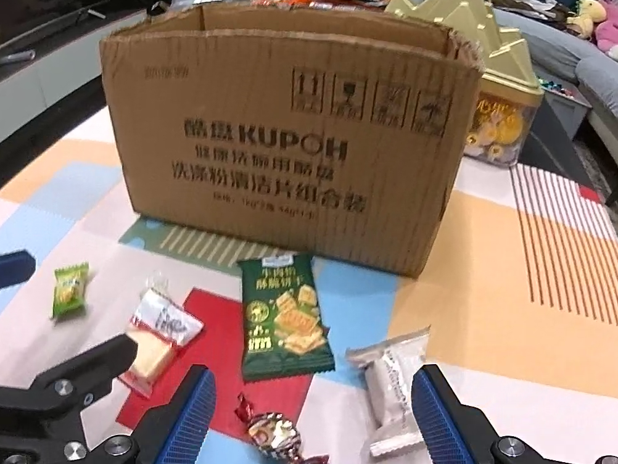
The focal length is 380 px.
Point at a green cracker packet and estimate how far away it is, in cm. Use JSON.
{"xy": [287, 318], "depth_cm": 22.6}
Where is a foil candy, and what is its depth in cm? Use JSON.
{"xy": [278, 435], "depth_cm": 17.1}
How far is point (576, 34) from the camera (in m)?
1.51
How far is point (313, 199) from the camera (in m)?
0.23
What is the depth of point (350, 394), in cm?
20.5
